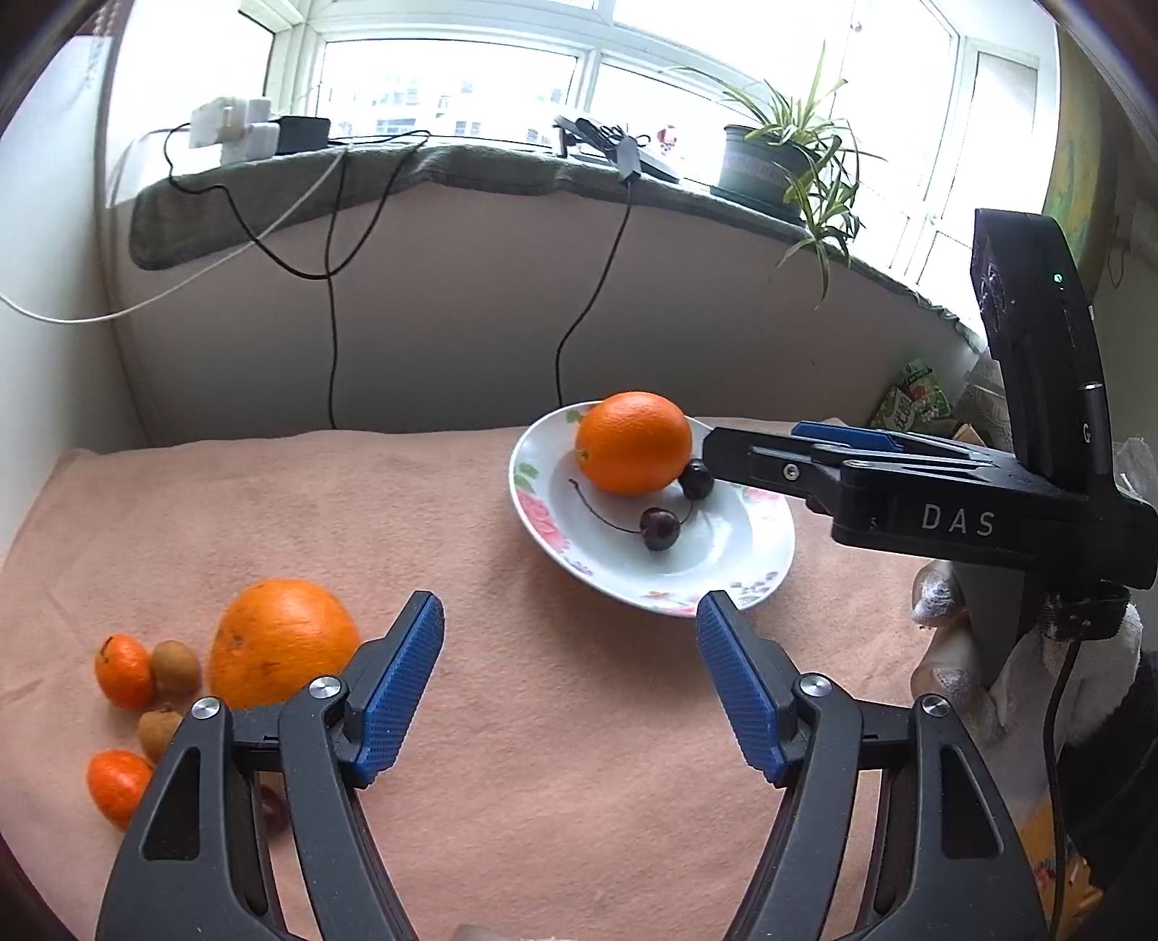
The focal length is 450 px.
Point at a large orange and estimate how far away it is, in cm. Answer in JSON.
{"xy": [633, 442], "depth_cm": 24.9}
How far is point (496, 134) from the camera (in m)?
0.872
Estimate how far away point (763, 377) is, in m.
0.572
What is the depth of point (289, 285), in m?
0.307
